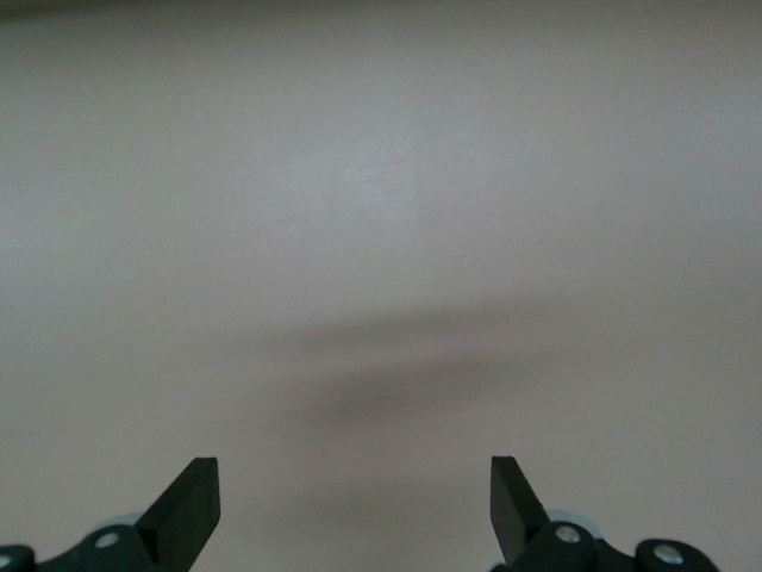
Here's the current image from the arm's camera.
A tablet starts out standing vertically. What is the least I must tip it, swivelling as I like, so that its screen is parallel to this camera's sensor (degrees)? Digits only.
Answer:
84
